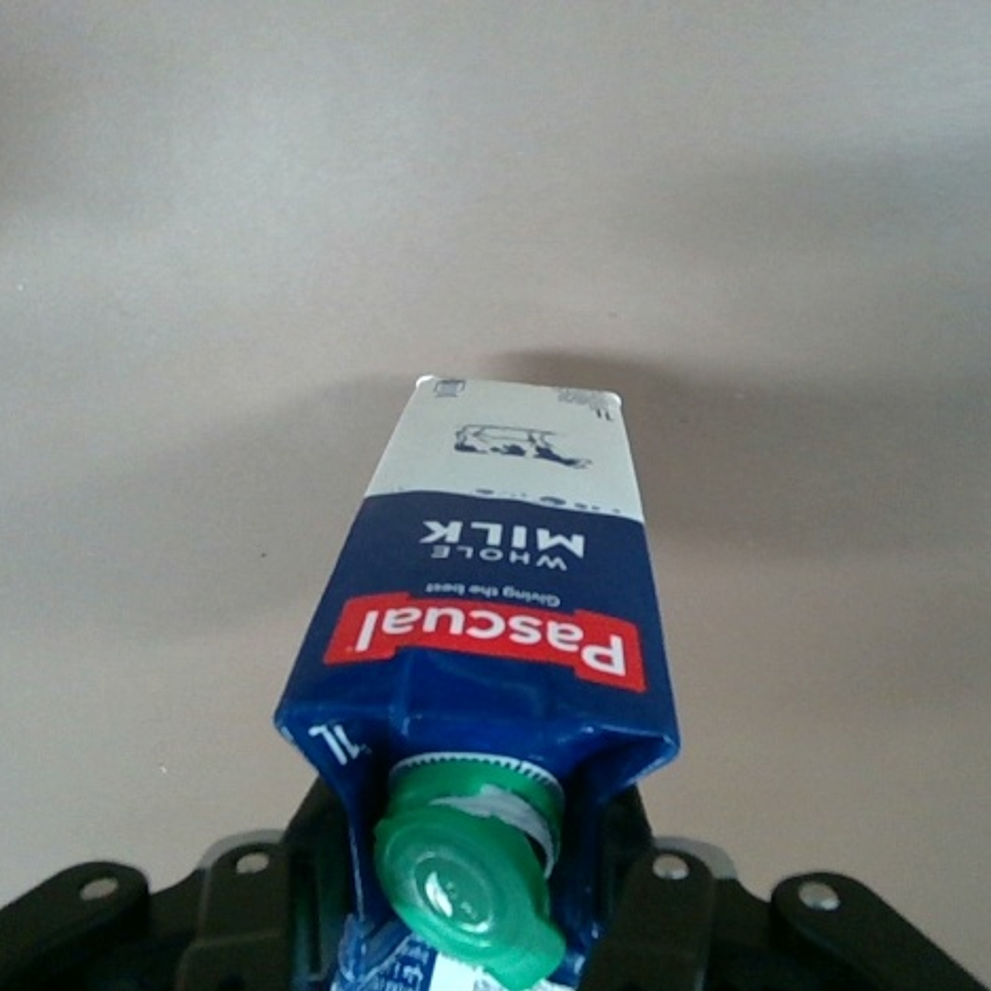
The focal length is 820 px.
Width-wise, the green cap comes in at 27 millimeters.
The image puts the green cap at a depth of 126 millimeters.
